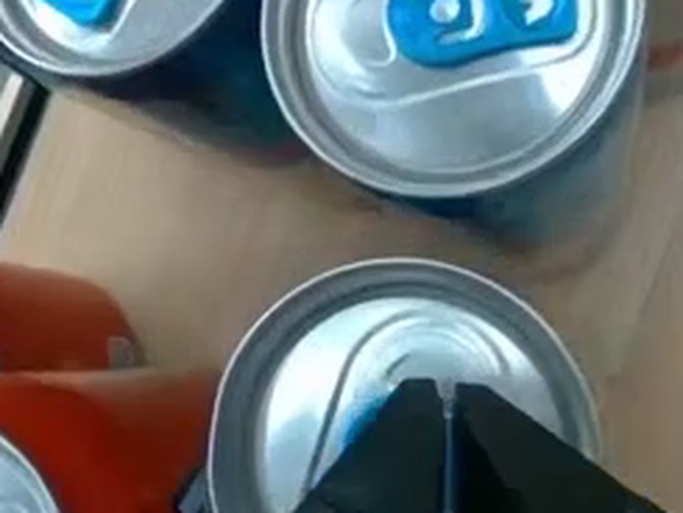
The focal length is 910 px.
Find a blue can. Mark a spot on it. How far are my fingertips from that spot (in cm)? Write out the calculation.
Where the fingertips would meet: pixel (446, 420), depth ≈ 11.0 cm
Blue can: pixel (296, 380), depth ≈ 12.1 cm
Ahead = object depth − fingertip depth = 12.1 − 11.0 = 1.1 cm
Right of the fingertips ≈ -1.9 cm
Down from the fingertips ≈ -0.3 cm
Distance = √(ahead² + right² + down²) = √(1.1² + (-1.9)² + (-0.3)²) = 2.2 cm
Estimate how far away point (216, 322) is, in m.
0.27
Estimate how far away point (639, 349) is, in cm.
27.9
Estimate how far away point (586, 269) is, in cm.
23.9
